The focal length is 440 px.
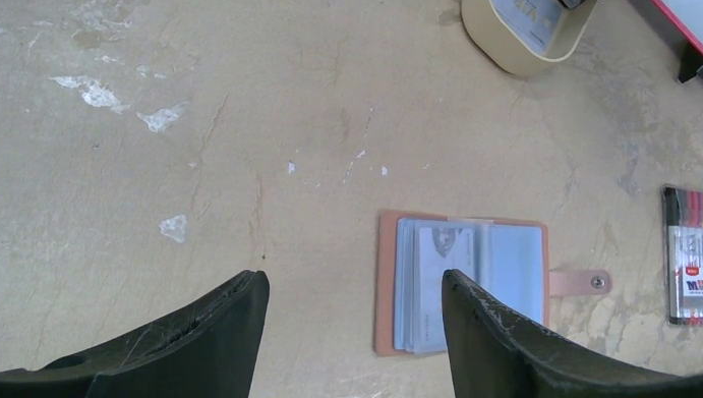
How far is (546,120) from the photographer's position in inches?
15.59

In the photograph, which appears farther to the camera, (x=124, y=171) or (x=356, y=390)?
(x=356, y=390)

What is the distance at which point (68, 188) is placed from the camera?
0.859 feet

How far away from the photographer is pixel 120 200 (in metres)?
0.270

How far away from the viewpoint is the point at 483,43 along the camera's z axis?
1.208 ft

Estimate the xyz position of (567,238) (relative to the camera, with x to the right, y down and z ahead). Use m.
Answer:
(0.197, 0.036, 0.387)

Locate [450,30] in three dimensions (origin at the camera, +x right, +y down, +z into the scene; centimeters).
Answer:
(8.5, -14.4, 37.1)

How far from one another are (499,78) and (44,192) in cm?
34.7

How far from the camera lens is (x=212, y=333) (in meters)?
0.098

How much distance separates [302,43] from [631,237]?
0.361 metres

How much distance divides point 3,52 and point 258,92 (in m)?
0.143

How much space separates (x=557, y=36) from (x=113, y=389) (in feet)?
1.474

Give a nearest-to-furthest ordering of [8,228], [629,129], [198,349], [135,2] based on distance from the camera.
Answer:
[198,349] < [8,228] < [135,2] < [629,129]

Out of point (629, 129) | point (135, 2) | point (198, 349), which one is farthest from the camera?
point (629, 129)

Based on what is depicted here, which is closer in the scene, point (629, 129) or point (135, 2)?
point (135, 2)

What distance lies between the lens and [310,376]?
0.295 metres

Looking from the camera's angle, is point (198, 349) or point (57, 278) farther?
point (57, 278)

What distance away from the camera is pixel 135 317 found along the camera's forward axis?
0.265 m

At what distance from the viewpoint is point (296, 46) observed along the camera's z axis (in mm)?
321

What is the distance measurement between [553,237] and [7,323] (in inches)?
15.55

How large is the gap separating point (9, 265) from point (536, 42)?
1.405 ft

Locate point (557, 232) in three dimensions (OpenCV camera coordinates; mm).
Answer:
(186, 30, 384)

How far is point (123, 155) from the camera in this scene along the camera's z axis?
0.274m
